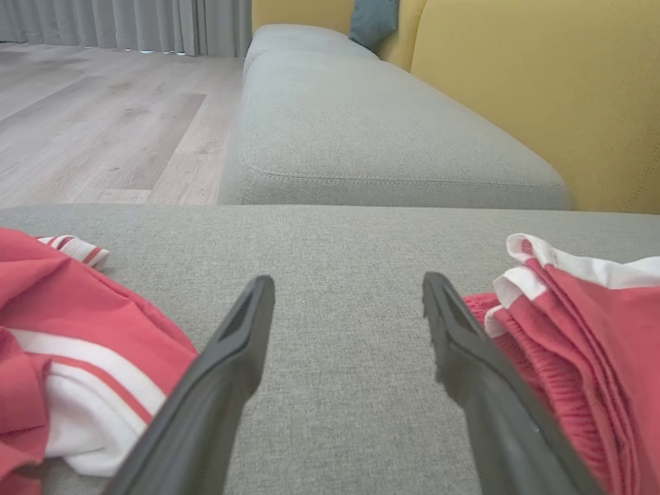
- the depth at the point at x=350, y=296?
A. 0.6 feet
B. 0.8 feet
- B
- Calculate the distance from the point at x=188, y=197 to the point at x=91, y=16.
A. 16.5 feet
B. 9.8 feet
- B
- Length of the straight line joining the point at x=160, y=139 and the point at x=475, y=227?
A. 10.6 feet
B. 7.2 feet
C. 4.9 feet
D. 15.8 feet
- C
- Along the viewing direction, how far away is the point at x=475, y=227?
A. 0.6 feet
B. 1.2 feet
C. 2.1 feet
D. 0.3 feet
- B
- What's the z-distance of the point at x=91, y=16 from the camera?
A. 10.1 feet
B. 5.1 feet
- A
